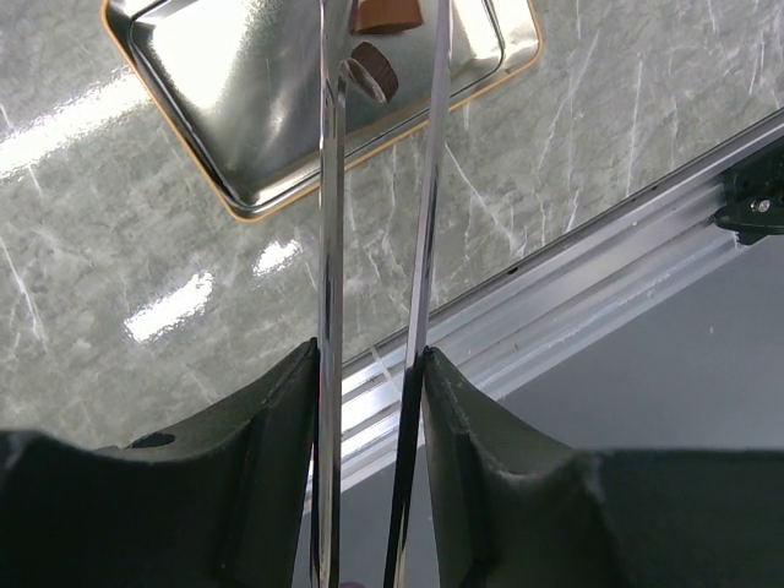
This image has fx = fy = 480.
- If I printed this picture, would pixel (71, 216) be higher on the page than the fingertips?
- Yes.
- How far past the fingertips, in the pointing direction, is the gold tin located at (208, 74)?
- About 179 mm.
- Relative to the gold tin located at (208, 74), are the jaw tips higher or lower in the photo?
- Lower.
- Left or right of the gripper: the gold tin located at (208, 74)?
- Left.
